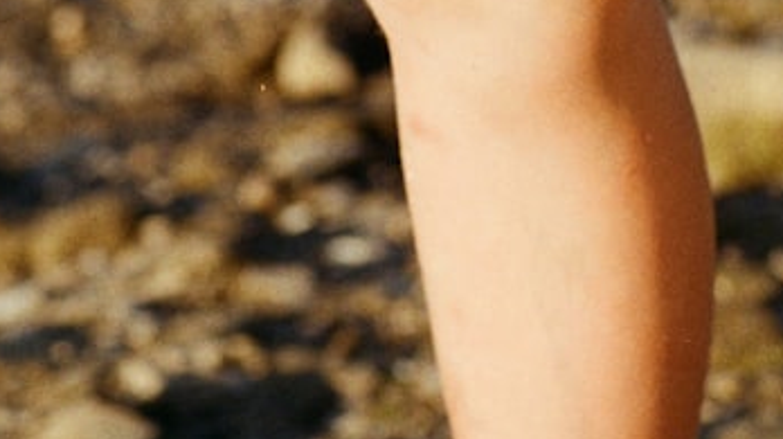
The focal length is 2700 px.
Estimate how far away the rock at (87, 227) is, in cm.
290.0
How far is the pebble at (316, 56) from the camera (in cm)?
316.6
